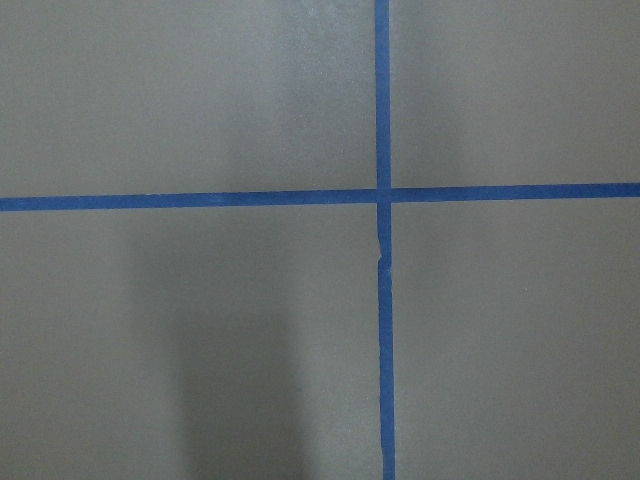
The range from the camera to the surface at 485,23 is 32.7 cm.
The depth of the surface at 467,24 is 32.7 cm.
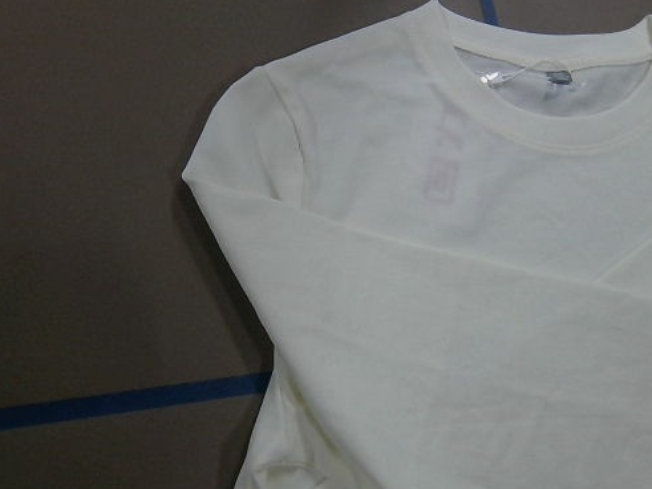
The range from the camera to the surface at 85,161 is 33.1 cm.
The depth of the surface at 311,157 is 35.6 cm.
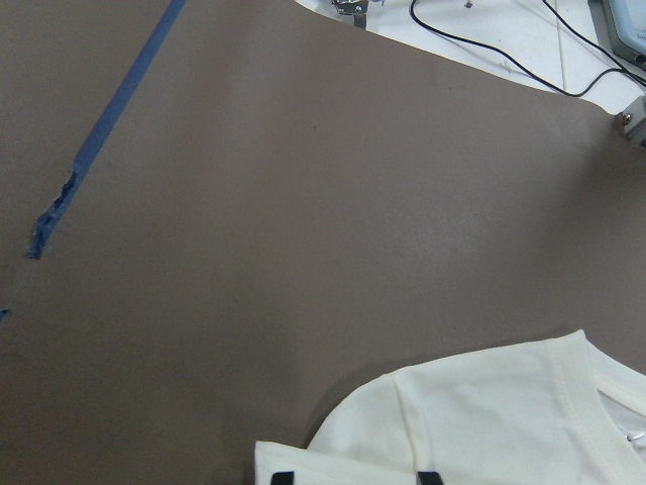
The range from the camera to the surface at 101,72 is 29.6 cm.
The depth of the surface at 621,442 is 25.7 cm.
